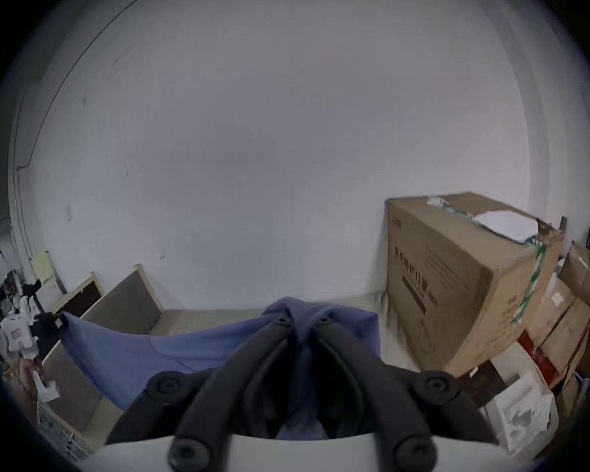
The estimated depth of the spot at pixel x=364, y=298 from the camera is 91.8 centimeters.
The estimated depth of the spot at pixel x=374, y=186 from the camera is 76.1 centimeters.
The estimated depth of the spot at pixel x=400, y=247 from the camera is 69.8 centimeters.
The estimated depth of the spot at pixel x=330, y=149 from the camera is 71.4 centimeters.
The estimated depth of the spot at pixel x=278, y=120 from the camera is 67.8 centimeters.
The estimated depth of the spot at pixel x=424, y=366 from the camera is 45.4 centimeters.
